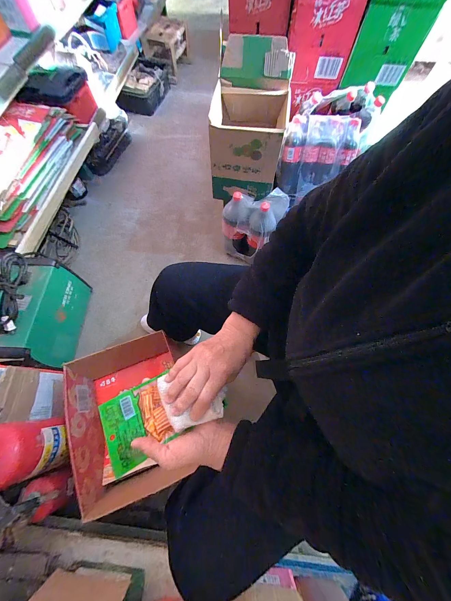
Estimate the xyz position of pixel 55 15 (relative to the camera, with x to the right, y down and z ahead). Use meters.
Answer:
(-0.669, -1.122, 0.893)

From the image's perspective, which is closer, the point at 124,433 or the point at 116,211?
the point at 124,433

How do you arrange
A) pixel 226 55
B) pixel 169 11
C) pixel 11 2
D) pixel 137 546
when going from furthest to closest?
1. pixel 169 11
2. pixel 11 2
3. pixel 226 55
4. pixel 137 546

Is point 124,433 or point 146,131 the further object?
point 146,131

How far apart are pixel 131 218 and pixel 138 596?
1266 mm

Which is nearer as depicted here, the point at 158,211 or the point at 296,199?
the point at 296,199

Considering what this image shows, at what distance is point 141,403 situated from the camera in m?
0.35

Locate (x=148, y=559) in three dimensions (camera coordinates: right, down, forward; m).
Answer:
(-0.188, 0.627, 0.585)

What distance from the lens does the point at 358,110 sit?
30.58 inches

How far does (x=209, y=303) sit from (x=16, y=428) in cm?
52.5

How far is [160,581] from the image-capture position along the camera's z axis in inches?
22.21

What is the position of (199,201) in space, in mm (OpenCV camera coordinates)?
(-136, -515, 1193)

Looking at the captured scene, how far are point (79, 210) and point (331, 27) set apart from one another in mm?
1214

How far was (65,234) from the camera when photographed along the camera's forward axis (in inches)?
43.35

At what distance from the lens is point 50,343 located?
0.83 meters

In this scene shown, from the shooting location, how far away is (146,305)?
3.332ft

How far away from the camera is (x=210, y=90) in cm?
161.2

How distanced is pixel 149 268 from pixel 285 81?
827 millimetres

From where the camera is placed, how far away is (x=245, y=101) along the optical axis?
0.72 meters

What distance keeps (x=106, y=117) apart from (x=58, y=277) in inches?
37.19

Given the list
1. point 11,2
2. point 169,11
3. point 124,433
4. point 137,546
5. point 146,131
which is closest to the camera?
point 124,433

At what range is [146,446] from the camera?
0.30 metres

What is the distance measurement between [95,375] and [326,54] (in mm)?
1305
